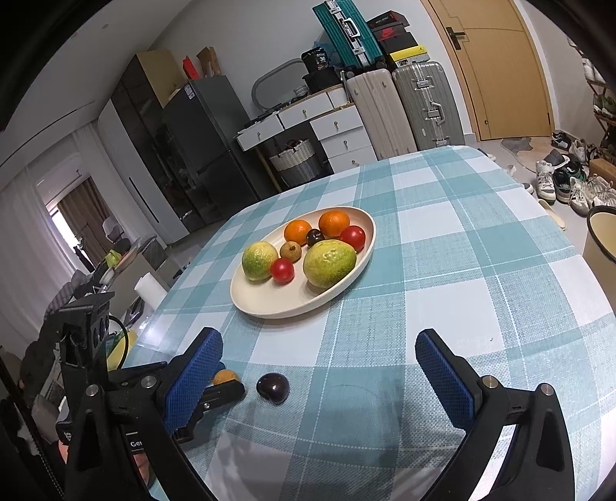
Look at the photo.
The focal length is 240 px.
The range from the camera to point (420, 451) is 0.10 m.
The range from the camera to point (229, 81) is 1.95 m.
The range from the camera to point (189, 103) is 1.66 m.
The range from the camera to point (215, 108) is 1.80 m.
